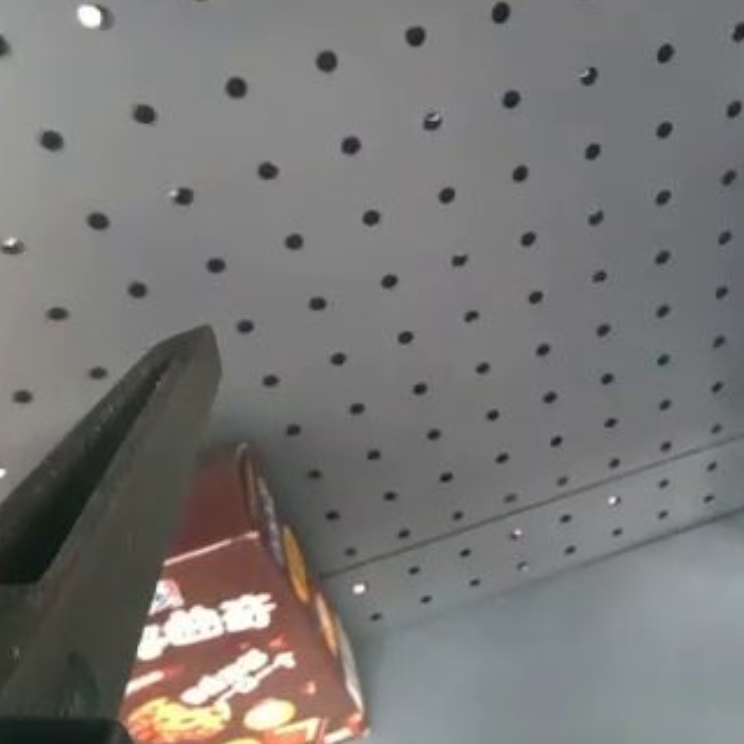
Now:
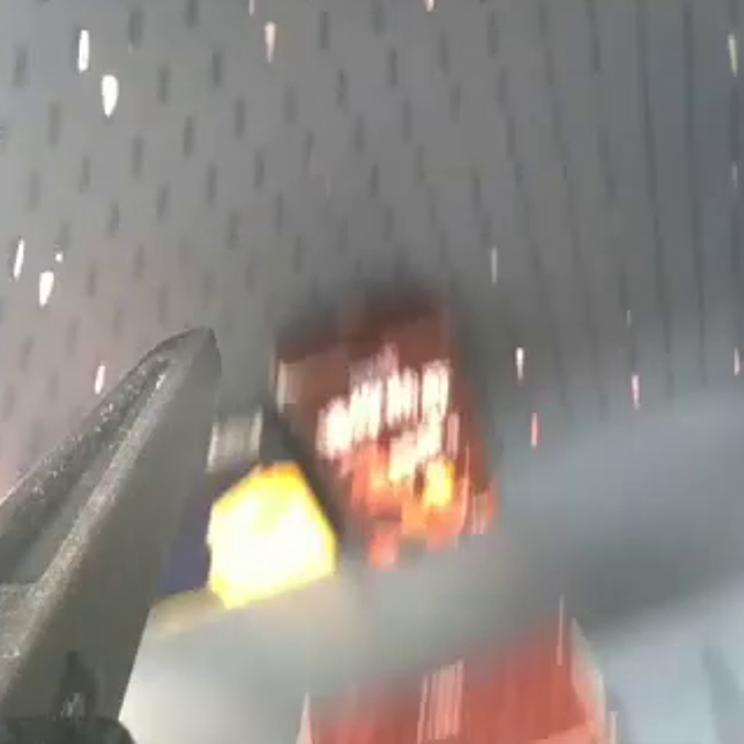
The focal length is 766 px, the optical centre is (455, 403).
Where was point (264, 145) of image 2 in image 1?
out of view
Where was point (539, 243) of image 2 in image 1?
[426, 363]
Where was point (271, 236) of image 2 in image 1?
out of view
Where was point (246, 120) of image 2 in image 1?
out of view
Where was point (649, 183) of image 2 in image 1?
[596, 280]
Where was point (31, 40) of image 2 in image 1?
out of view
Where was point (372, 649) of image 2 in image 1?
out of view
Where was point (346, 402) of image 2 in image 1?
hidden
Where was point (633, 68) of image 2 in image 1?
[574, 112]
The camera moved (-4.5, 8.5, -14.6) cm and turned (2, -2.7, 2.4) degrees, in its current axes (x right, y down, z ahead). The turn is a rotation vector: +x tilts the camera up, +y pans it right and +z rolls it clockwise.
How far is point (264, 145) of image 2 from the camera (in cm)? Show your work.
Match in image 1: out of view, so can't triangulate
Depth by eye ≈ 35.8 cm
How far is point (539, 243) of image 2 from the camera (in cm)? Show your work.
Match in image 1: (426, 363)
Lens distortion: small
With the camera's turn undone = (426, 363) rotated by (-2, 2.7, -2.4) degrees = (461, 390)
Disparity in y = 390 - 243 = 147 px
Pixels from centre = 390 - 403 = -13 px
Depth = (focal length · move down - pixels from centre · move ahead) / disparity = (766 · 8.5 - (-13) · (-14.6)) / 147 = (6511 - 189.8) / 147 = 6321.2 / 147 = 43.0 cm
